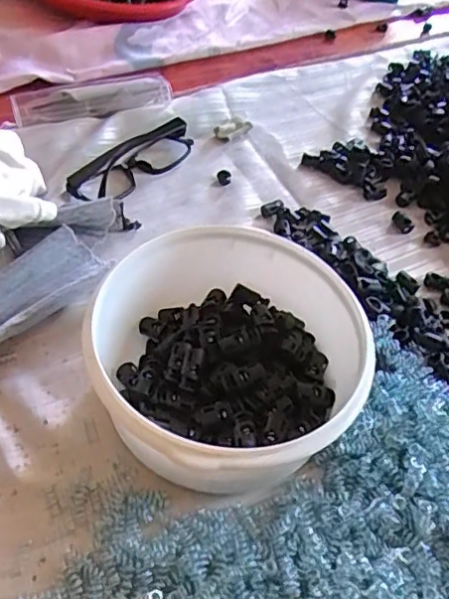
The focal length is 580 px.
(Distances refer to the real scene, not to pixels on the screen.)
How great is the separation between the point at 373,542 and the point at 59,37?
64.3cm

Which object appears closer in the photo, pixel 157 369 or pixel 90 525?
pixel 90 525

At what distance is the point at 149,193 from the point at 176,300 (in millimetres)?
143

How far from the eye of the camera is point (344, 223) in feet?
1.656

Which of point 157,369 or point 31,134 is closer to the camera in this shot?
point 157,369

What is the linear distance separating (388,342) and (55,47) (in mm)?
534

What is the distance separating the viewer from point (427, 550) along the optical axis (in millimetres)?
318

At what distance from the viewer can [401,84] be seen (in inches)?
25.34

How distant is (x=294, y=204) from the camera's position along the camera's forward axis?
510 mm

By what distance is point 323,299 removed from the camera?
0.382m

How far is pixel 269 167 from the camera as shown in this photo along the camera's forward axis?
1.794ft

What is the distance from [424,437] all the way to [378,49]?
564 millimetres

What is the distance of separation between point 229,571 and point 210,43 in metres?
0.600

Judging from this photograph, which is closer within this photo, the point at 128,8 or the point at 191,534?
the point at 191,534

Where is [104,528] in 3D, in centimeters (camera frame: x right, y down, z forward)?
(-6.6, 12.6, 32.5)

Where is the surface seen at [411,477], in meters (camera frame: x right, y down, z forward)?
(0.106, 0.100, 0.338)

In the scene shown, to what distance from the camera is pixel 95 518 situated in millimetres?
328

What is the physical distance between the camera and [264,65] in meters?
0.685

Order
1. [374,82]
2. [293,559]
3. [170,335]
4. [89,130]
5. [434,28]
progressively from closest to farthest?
[293,559] → [170,335] → [89,130] → [374,82] → [434,28]

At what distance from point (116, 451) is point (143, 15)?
608mm

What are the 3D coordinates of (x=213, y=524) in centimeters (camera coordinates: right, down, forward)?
(-0.7, 12.4, 32.8)

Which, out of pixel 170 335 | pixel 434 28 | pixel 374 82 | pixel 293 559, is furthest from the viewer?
pixel 434 28

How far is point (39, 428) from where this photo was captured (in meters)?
0.362
